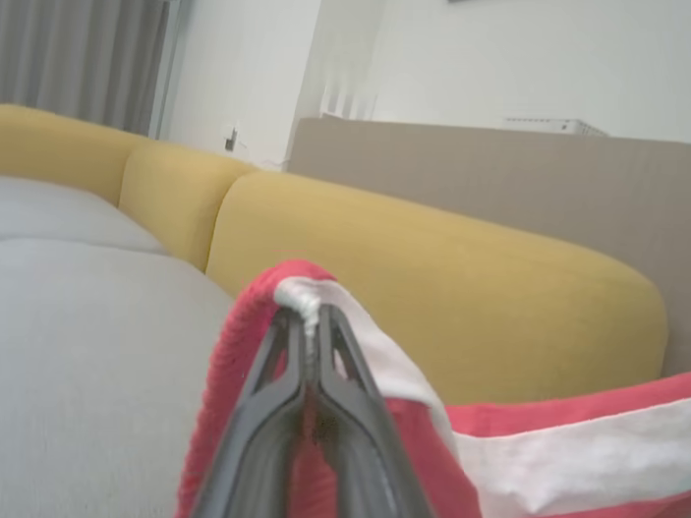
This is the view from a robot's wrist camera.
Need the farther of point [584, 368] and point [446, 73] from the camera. point [446, 73]
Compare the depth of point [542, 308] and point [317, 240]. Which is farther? point [317, 240]
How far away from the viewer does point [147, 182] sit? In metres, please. 2.03
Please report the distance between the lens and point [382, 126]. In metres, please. 1.42
